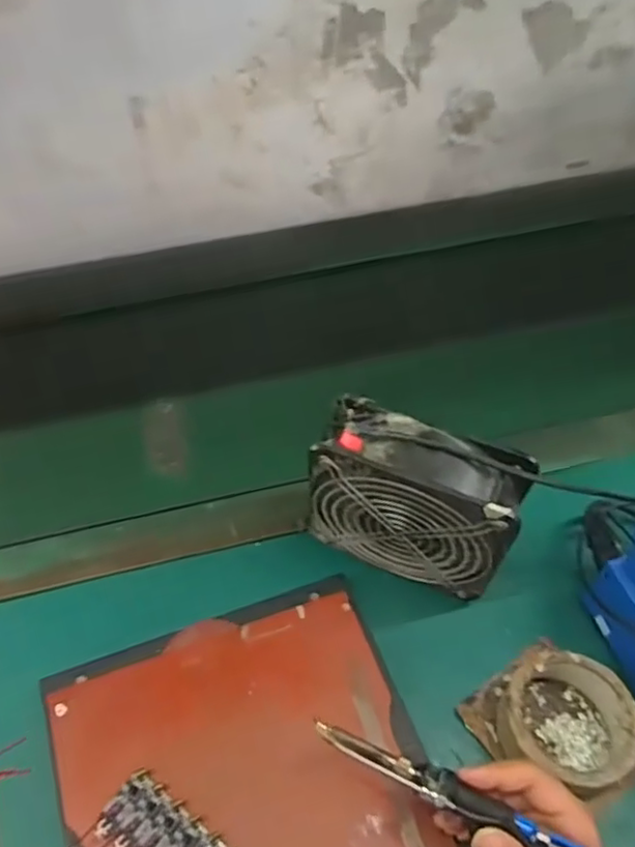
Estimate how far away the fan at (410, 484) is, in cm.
49.8
